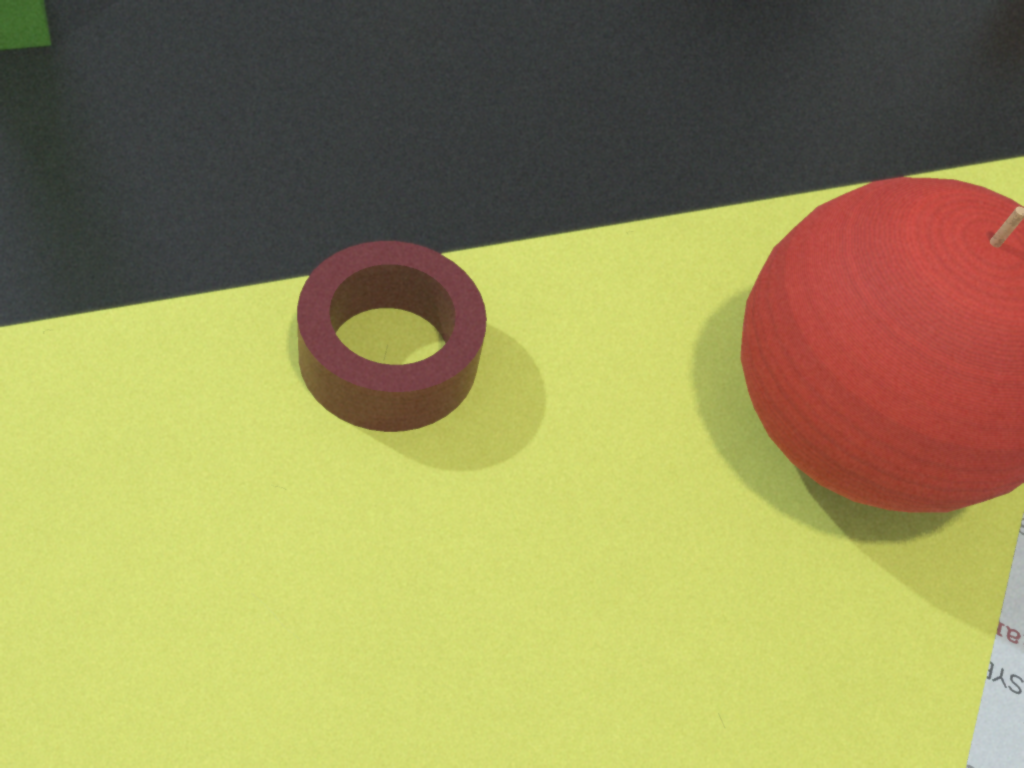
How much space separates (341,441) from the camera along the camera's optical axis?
0.258 metres

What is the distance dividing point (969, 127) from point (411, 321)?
172.3 centimetres

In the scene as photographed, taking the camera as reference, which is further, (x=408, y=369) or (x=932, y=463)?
(x=408, y=369)

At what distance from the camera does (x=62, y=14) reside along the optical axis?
155.5cm

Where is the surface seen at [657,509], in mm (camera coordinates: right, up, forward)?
(37, -32, 261)

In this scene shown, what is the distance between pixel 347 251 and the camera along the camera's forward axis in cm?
26.8

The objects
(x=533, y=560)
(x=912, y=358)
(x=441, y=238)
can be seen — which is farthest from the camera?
(x=441, y=238)

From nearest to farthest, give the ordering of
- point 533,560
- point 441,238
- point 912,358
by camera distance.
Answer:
point 912,358 < point 533,560 < point 441,238

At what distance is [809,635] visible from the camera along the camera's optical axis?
0.815ft

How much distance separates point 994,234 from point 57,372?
225 mm

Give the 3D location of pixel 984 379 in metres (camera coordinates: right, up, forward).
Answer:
(0.099, 0.001, 0.214)

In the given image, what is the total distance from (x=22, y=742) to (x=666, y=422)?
0.557ft

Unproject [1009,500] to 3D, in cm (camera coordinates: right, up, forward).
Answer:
(13.7, -3.2, 28.0)

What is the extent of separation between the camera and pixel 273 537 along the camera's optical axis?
0.792ft

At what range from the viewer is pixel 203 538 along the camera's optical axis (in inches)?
9.39

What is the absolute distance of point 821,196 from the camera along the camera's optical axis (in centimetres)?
33.6

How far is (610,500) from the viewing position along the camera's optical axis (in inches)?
10.26

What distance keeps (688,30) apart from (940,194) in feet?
5.435

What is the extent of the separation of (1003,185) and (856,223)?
0.512ft

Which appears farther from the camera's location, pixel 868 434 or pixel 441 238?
pixel 441 238

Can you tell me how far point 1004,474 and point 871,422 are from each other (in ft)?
0.109

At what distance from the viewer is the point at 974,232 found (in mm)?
223

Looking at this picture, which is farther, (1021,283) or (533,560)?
(533,560)
